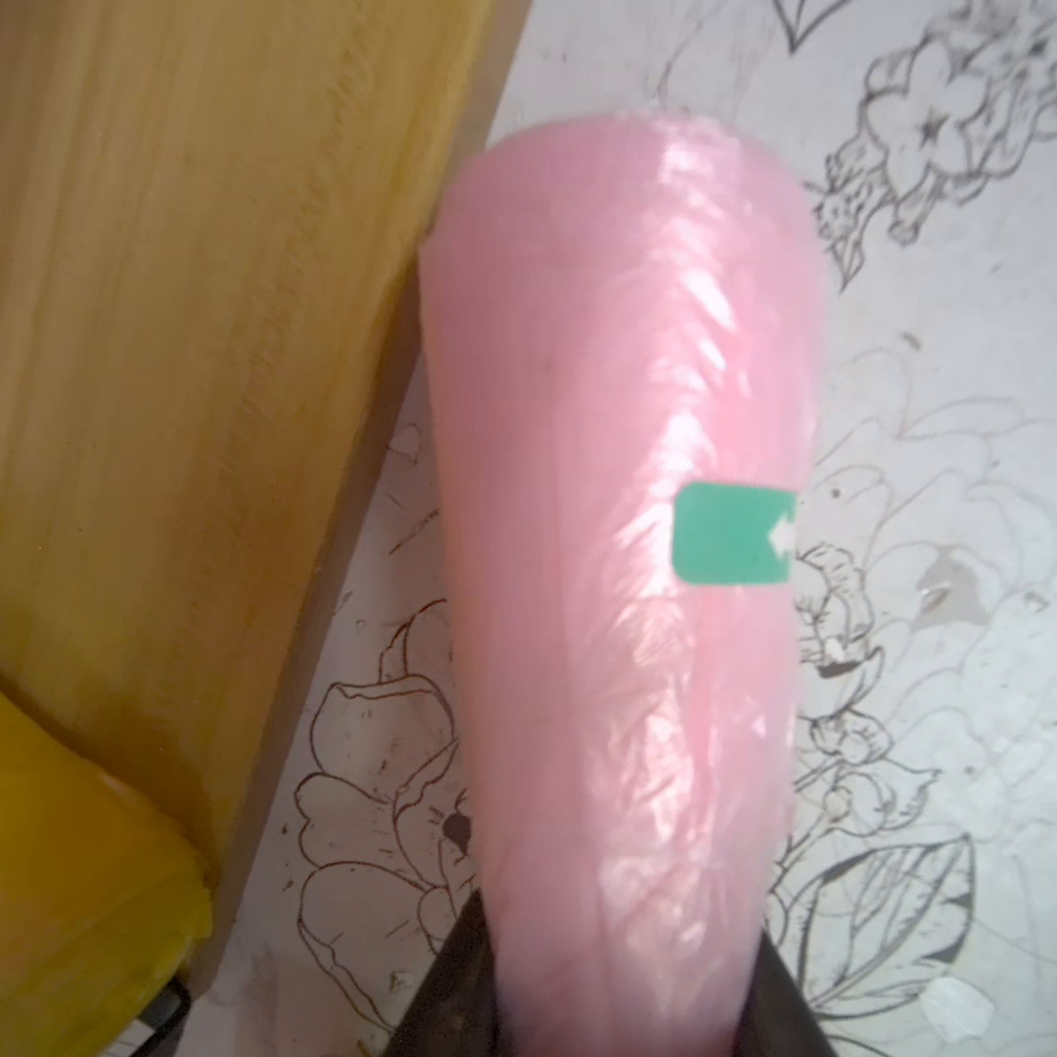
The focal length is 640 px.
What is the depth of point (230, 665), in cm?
13.0
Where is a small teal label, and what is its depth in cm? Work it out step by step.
Location: (727, 532)
Edges: (729, 585), (737, 484)
Apparent span = sqrt((737 - 729)^2 + (585 - 484)^2) = 101 px
True span: about 1.1 cm
Distance = focal length * true span / apparent span = 640 * 1.1 / 101 = 7.0 cm
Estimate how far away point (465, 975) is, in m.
0.074
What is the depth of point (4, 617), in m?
0.140
